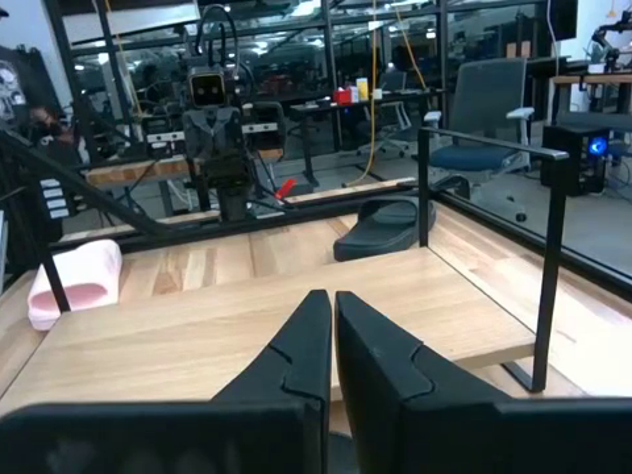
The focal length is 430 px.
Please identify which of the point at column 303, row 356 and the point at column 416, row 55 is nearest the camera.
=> the point at column 303, row 356
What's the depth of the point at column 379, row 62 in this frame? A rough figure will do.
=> approximately 4.5 m
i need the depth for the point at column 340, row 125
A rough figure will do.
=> approximately 4.7 m
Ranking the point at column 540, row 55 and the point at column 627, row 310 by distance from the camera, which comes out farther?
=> the point at column 540, row 55
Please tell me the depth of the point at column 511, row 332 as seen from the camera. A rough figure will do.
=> approximately 0.3 m
